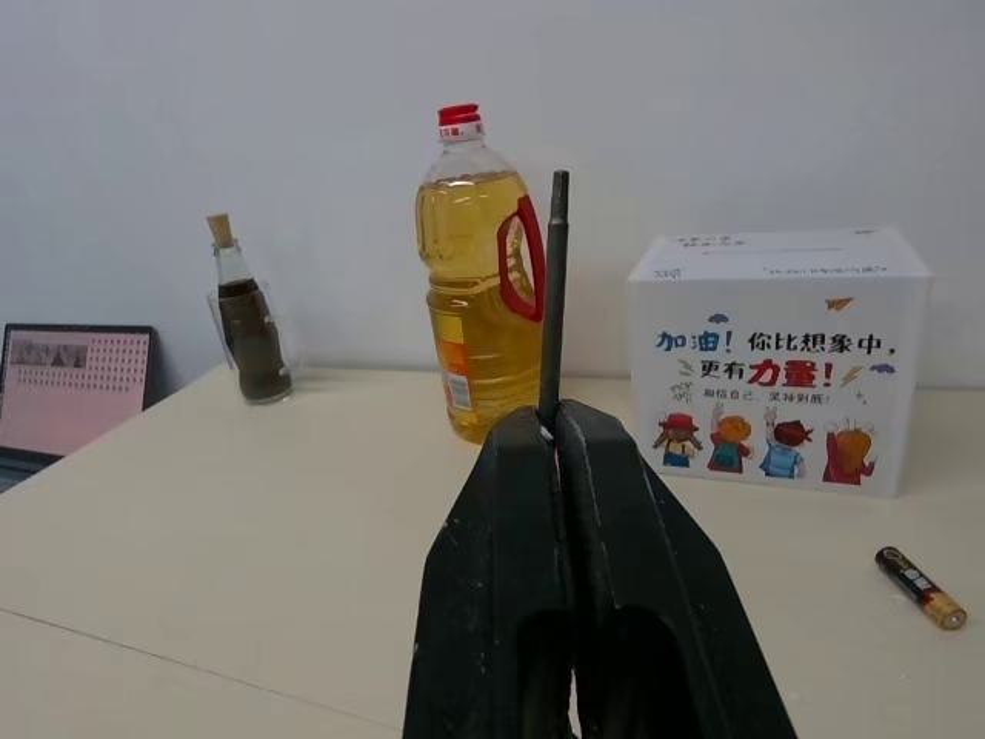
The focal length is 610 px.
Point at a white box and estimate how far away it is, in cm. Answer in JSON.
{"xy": [774, 339], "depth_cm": 37.4}
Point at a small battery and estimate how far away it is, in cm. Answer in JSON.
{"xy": [901, 570], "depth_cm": 32.0}
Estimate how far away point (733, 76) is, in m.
0.466
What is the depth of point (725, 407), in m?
0.406
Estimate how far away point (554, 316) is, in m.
0.108
